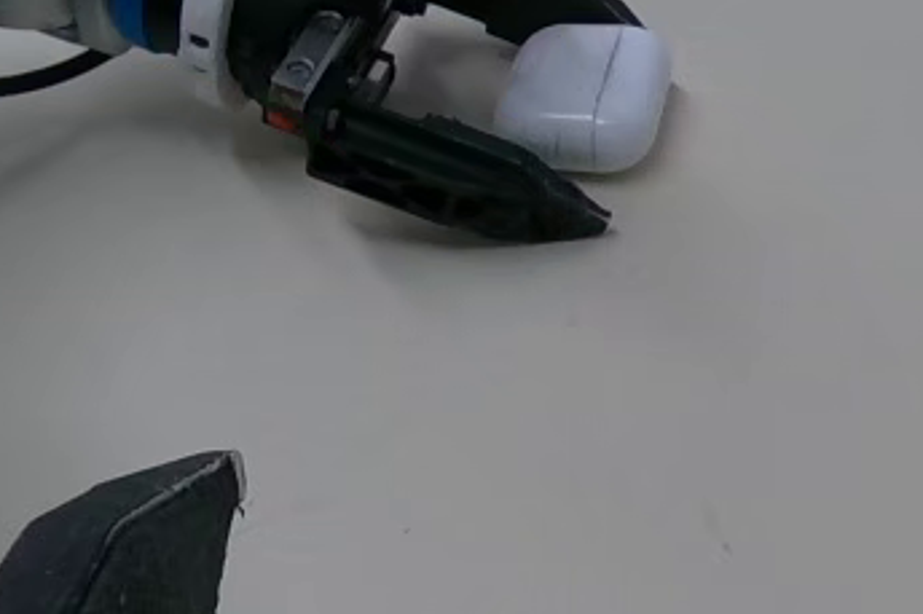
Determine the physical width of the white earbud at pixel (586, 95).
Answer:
41mm
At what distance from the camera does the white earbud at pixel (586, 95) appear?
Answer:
277mm
